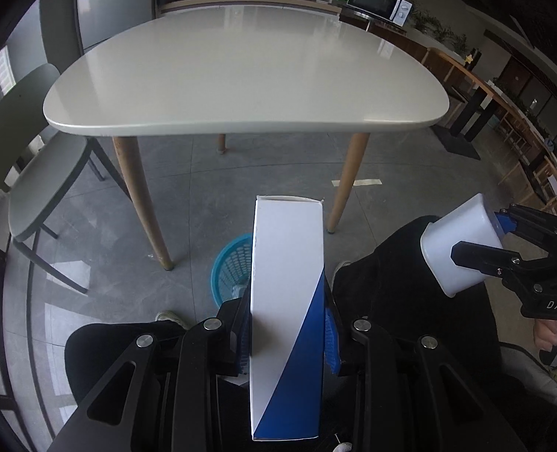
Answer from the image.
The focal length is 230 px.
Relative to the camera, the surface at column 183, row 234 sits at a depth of 862 mm.
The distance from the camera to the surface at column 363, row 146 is 495 mm.
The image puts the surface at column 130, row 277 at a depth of 744 mm.
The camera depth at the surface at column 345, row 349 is 67 mm.
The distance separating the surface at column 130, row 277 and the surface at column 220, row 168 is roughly 641 mm.
